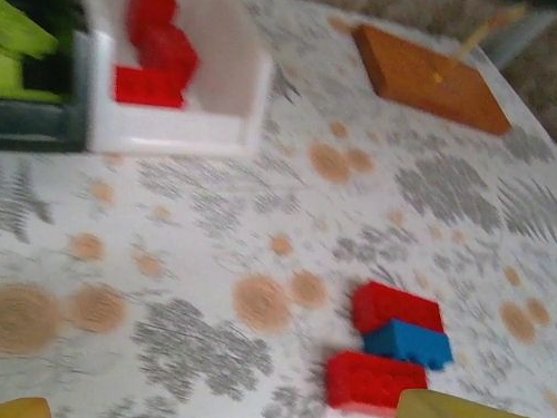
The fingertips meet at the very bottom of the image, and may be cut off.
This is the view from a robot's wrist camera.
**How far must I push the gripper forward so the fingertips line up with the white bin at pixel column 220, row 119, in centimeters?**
23.4 centimeters

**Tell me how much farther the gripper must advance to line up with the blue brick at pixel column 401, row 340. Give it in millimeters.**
156 millimeters

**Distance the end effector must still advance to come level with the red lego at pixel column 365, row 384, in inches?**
5.1 inches

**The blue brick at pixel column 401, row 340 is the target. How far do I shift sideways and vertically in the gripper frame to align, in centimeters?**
right by 11.6 centimeters, down by 9.6 centimeters

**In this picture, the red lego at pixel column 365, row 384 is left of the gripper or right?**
right

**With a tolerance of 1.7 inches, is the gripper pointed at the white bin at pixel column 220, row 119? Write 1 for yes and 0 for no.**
1

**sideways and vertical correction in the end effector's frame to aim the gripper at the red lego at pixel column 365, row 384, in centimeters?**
right by 8.8 centimeters, down by 10.9 centimeters

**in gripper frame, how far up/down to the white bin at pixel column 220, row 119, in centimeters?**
up by 2.7 centimeters

